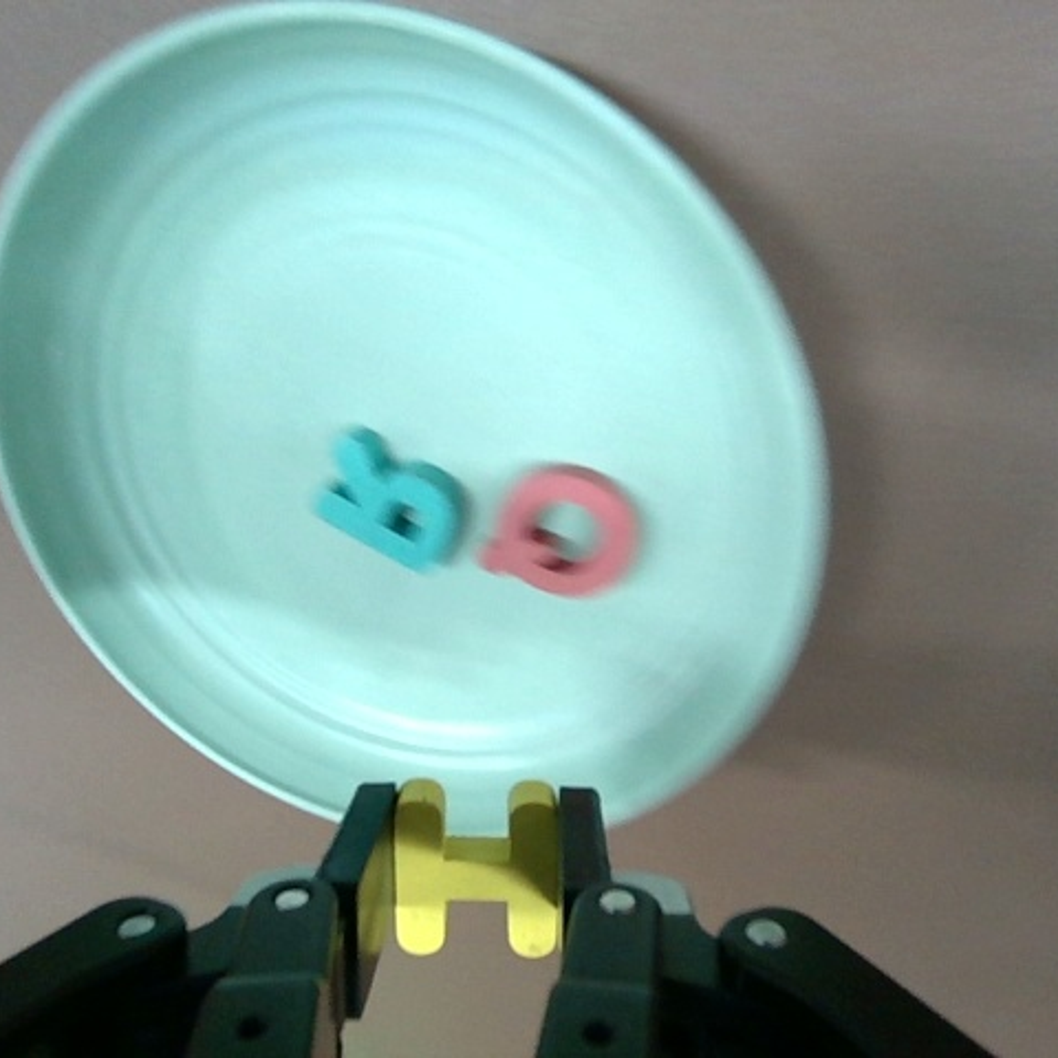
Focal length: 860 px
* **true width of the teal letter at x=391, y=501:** 1.3 inches
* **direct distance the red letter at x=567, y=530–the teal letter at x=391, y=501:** 1.7 inches
